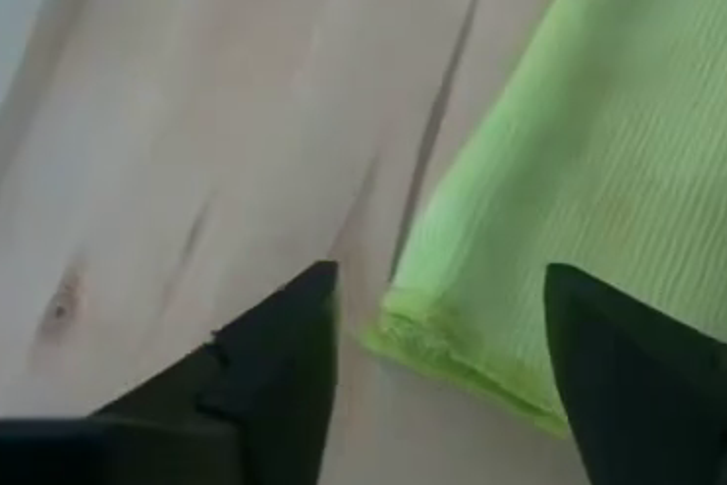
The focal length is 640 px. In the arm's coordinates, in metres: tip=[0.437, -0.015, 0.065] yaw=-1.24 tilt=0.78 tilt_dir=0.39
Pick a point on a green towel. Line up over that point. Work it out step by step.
Green towel: at (621, 175)
Where the gripper would land: (441, 328)
Error right in the picture ≈ 0.044 m
Error up in the picture ≈ 0.035 m
Picture right, in the arm's axes = (cos(yaw), sin(yaw)) = (cos(-1.24), sin(-1.24)) = (0.325, -0.946)
Picture up, in the arm's axes = (-sin(yaw), cos(yaw)) = (0.946, 0.325)
Move = error right * picture right + error up * picture up = 0.044 * (0.325, -0.946) + 0.035 * (0.946, 0.325) = (0.047, -0.030) m
Target = tip + move = (0.437, -0.015) + (0.047, -0.030) = (0.484, -0.045) m
Distance to move = sqrt(0.047^2 + (-0.030)^2) = 0.056 m
Lined up to begin with (within 0.02 m)? 0.056 >= 0.02, so no
